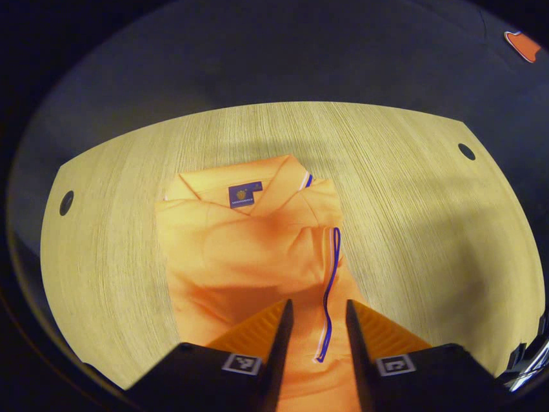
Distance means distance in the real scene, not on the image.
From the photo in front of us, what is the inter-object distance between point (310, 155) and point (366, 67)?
0.228 m

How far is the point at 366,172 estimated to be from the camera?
262 mm

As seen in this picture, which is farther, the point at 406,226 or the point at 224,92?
the point at 224,92

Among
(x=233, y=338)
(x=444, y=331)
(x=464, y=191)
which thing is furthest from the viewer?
(x=464, y=191)

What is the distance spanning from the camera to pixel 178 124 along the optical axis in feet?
1.074

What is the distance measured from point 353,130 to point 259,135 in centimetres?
15.6

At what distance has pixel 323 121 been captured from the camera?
32.0 cm

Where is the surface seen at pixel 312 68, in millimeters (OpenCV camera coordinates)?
(49, -276, 284)

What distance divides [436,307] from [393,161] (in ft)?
0.826

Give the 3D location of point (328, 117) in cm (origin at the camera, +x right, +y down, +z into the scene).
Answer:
(8.6, -18.0, 32.6)

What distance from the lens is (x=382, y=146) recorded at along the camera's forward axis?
0.947 feet

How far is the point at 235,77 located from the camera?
0.291m

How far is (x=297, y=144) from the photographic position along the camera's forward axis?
0.292 m

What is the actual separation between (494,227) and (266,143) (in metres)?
0.443

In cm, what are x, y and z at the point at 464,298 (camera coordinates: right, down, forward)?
(26.1, 14.9, 16.8)

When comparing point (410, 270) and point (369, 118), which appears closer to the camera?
point (410, 270)

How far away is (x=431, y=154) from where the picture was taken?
0.936 feet

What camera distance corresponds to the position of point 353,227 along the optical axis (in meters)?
0.227

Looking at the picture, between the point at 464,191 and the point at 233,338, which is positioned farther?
the point at 464,191

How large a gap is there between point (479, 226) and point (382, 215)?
0.680 feet

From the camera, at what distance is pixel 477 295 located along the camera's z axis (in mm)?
165

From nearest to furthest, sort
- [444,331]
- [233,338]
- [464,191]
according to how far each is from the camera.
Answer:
[233,338] → [444,331] → [464,191]

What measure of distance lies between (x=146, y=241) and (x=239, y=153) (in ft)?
0.611
